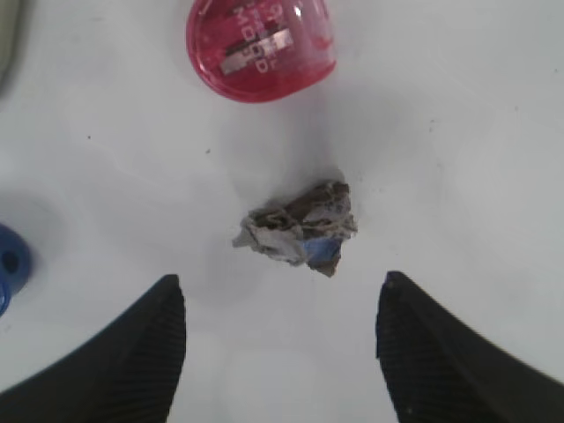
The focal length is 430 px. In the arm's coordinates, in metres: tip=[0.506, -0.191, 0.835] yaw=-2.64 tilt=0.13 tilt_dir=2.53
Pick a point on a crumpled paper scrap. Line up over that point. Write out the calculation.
Crumpled paper scrap: at (298, 231)
Spot straight below the gripper: (273, 228)
Error right in the picture ≈ 0.007 m
Error up in the picture ≈ 0.004 m
Picture right, in the arm's axes = (cos(yaw), sin(yaw)) = (cos(-2.64), sin(-2.64)) = (-0.877, -0.481)
Picture up, in the arm's axes = (-sin(yaw), cos(yaw)) = (0.481, -0.877)
Move = error right × picture right + error up × picture up = 0.007 × (-0.877, -0.481) + 0.004 × (0.481, -0.877) = (-0.004, -0.007) m
New position = tip + move = (0.506, -0.191) + (-0.004, -0.007) = (0.502, -0.198) m
Distance to move = √((-0.004)² + (-0.007)²) = 0.008 m
Lined up before moving (within 0.02 m)? 0.008 < 0.02, so yes
